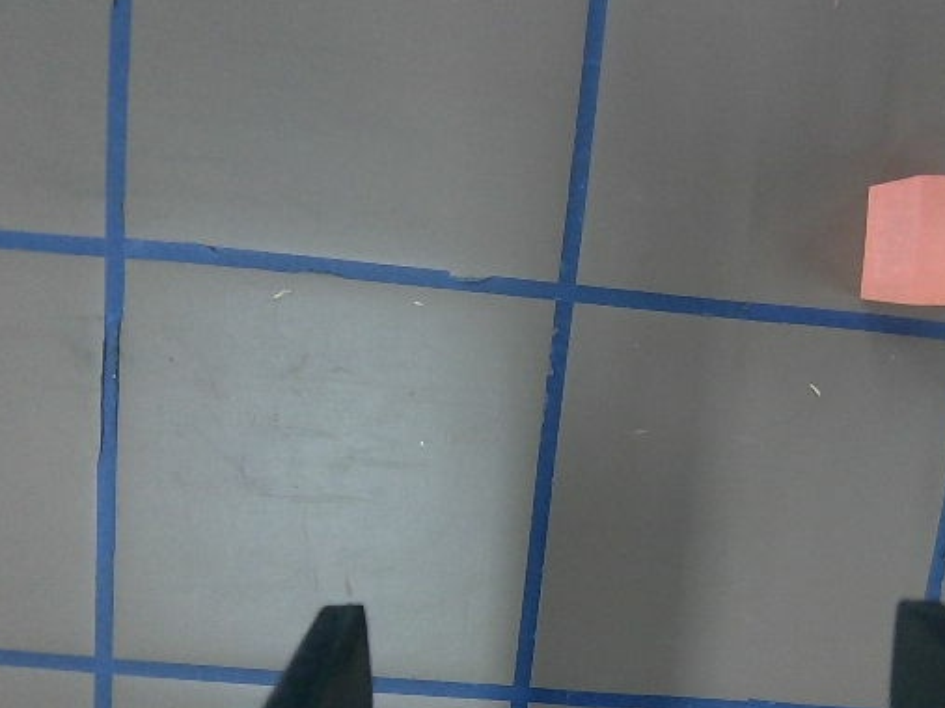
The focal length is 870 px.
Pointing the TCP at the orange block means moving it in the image up.
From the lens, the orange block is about forty-two centimetres away.
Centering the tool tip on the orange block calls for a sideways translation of sixteen centimetres right.
